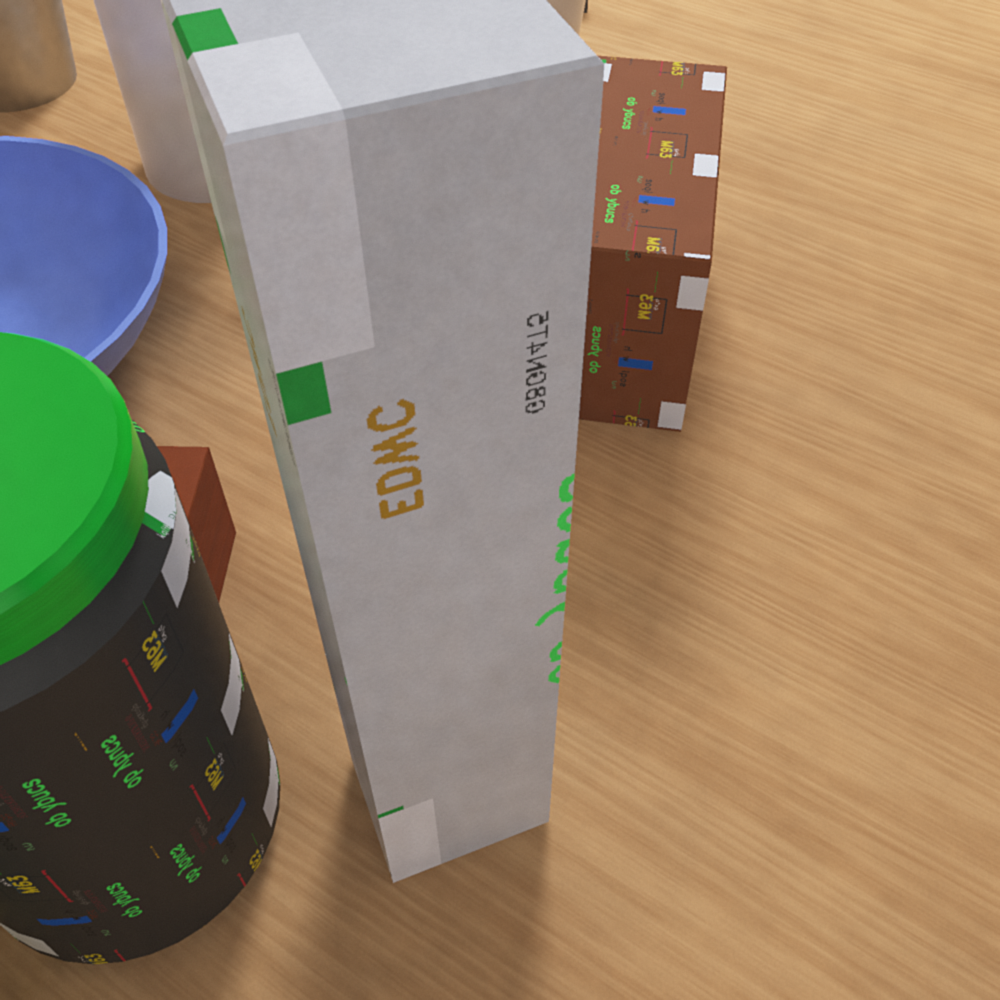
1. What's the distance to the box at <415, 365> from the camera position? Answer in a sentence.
The box at <415, 365> lies at roughly 5.8 in from the camera.
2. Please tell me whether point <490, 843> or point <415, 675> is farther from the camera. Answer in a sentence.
Of point <490, 843> and point <415, 675>, the one with the larger depth is point <490, 843>.
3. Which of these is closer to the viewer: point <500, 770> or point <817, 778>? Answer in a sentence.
In this photo, of point <500, 770> and point <817, 778>, the one closer to the camera is point <500, 770>.
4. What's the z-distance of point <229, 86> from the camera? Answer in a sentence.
The image puts point <229, 86> at a depth of 4.7 in.
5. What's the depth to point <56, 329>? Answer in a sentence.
The depth at point <56, 329> is 16.3 in.
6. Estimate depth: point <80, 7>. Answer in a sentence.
Point <80, 7> lies at roughly 23.3 in from the camera.
